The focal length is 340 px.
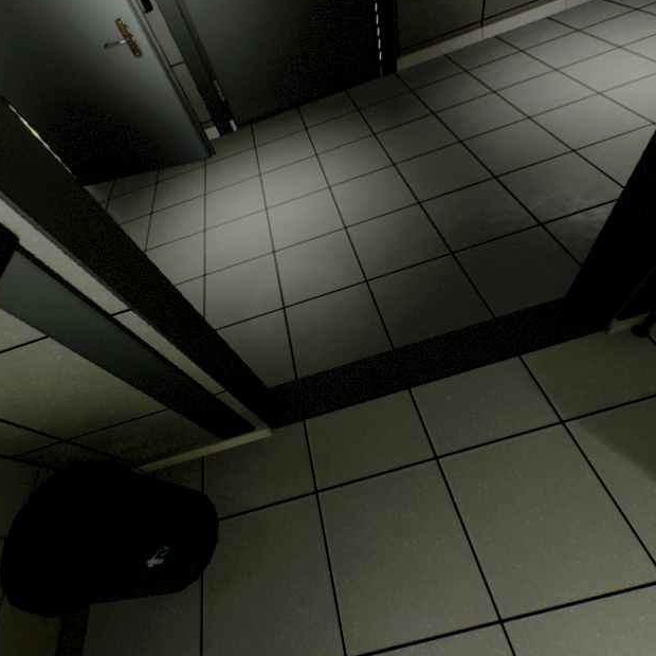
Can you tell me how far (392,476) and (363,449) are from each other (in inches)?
6.1

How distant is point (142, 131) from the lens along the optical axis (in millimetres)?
2974

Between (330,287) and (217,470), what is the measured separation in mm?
1112

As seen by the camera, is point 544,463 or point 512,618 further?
point 544,463

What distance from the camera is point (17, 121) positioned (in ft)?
2.06

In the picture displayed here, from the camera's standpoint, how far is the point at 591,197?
1895 mm

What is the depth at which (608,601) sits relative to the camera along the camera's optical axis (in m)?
1.03

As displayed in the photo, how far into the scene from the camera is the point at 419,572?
1.17 m

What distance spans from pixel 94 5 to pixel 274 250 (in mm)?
2073

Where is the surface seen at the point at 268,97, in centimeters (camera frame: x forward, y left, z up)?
(327, 58, 224)

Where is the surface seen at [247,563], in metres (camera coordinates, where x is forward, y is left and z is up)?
(1.30, 0.31, -0.90)

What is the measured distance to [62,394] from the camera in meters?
1.01

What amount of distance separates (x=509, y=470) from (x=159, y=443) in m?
1.40

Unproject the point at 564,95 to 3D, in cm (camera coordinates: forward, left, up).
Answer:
(247, -173, 170)

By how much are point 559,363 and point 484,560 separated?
2.73 ft

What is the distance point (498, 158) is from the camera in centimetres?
226

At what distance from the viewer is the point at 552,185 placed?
201cm

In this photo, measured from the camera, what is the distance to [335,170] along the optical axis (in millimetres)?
2623

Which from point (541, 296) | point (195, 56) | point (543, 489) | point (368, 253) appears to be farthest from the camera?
point (195, 56)

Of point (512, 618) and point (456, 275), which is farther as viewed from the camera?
point (456, 275)

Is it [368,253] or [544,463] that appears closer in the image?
[544,463]

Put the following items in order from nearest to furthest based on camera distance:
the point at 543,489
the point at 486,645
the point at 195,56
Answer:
1. the point at 486,645
2. the point at 543,489
3. the point at 195,56

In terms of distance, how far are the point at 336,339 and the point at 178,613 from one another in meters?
1.27
